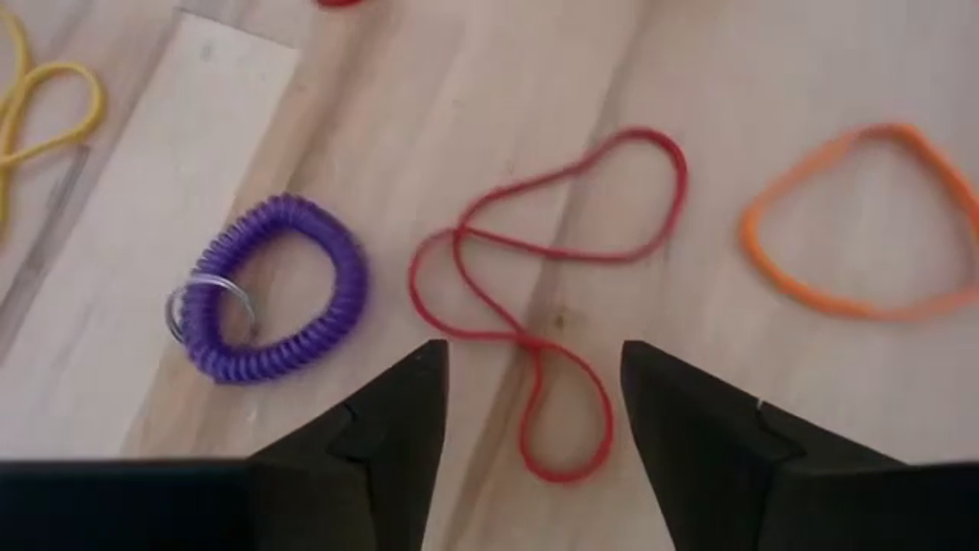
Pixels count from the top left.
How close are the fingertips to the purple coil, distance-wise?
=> 0.081 metres
